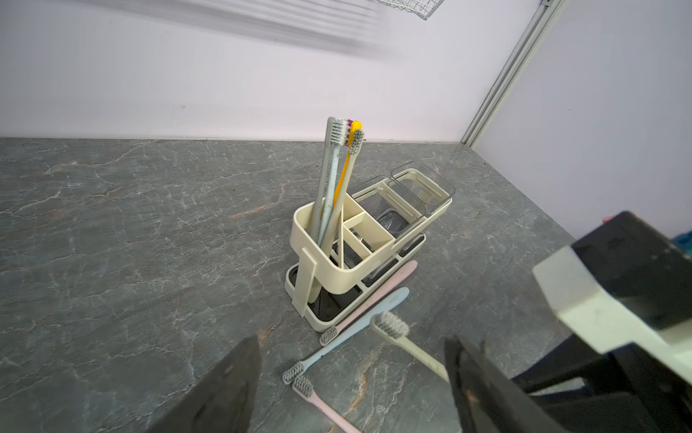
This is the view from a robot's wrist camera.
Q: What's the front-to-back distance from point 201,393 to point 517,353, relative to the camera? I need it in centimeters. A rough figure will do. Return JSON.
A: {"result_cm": 25}
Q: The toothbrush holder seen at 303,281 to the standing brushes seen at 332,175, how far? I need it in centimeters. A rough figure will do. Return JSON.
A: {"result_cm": 10}
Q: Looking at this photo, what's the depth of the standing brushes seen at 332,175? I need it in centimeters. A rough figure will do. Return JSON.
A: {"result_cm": 24}
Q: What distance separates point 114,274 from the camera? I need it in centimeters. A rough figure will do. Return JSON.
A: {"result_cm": 26}
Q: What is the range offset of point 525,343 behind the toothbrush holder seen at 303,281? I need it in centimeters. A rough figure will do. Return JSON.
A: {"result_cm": 9}
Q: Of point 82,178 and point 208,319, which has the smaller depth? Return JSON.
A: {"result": "point 208,319"}
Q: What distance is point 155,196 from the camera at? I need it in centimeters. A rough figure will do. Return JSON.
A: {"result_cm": 34}
